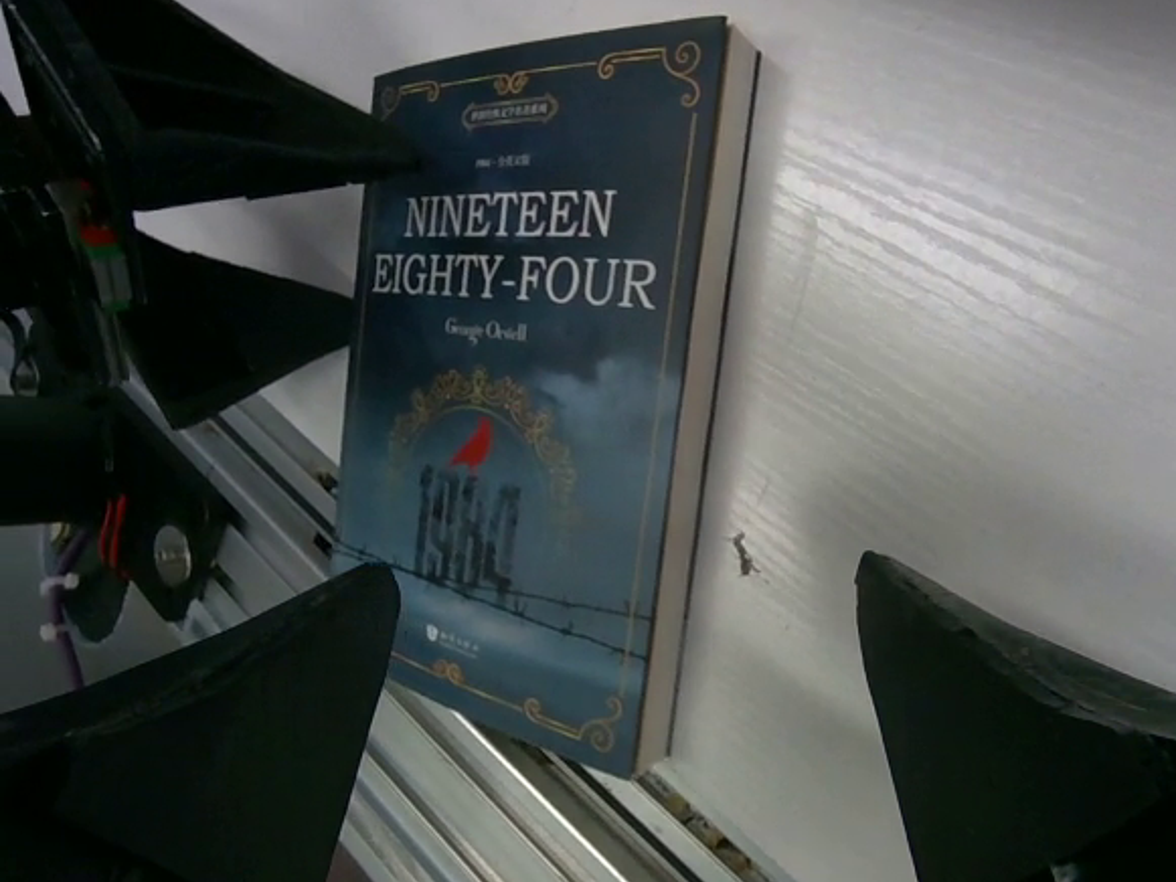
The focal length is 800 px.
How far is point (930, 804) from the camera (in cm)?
11.1
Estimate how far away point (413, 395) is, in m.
0.27
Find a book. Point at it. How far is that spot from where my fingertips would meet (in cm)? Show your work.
Where the fingertips would meet: pixel (622, 578), depth ≈ 14.9 cm
Book: pixel (541, 278), depth ≈ 23.5 cm
Forward = object depth − fingertip depth = 23.5 − 14.9 = 8.6 cm
Right of the fingertips ≈ -2.7 cm
Down from the fingertips ≈ -7.7 cm
Distance = √(forward² + right² + down²) = √(8.6² + (-2.7)² + (-7.7)²) = 11.9 cm
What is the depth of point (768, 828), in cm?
22.7
